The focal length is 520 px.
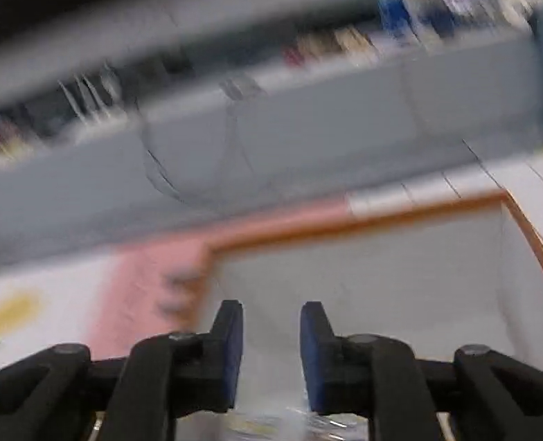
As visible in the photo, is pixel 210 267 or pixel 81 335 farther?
pixel 81 335

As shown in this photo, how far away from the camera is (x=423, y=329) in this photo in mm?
377

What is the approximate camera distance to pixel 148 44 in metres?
1.68

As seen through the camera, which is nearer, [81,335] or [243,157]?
[81,335]

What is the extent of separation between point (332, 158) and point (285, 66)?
353mm

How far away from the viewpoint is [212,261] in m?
0.35

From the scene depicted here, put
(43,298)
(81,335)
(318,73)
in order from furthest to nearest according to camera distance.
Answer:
(318,73) > (43,298) > (81,335)

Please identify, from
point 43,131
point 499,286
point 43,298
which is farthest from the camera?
point 43,131

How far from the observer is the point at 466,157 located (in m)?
1.44

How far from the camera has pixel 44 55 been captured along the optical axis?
168.7 centimetres

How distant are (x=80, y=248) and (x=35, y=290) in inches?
41.27

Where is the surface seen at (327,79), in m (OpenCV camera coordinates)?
(0.165, -0.411, 1.476)

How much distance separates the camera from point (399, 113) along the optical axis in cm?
152.0

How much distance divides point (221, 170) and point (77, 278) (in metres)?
1.05

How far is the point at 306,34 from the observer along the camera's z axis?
5.487 feet

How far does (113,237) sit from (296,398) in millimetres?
1357

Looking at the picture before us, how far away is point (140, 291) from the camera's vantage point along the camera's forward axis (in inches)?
21.32

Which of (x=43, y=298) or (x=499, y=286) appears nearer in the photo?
(x=499, y=286)

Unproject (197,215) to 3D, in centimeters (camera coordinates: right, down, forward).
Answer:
(-22.5, -1.4, 158.0)

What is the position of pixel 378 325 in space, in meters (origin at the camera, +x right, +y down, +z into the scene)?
(0.080, 0.079, 0.379)

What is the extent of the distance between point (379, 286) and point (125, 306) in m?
0.28

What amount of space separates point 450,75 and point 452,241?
1.27 m

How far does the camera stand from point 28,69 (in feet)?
5.63
